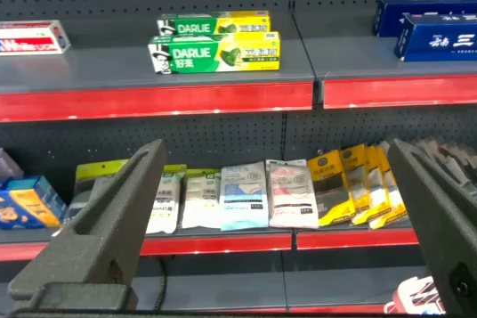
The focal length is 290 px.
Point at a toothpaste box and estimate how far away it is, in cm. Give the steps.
Position in the image: (13, 38)
Edges: (18, 22), (19, 55)
Span in the image = sqrt((19 - 18)**2 + (55 - 22)**2) = 33 px
Physical span ~ 5.5 cm
Distance from the camera = focal length * physical span / span in the image = 290 * 5.5 / 33 = 48.3 cm
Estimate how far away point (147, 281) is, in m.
1.070
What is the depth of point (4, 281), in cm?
108.1
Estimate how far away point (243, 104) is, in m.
0.427
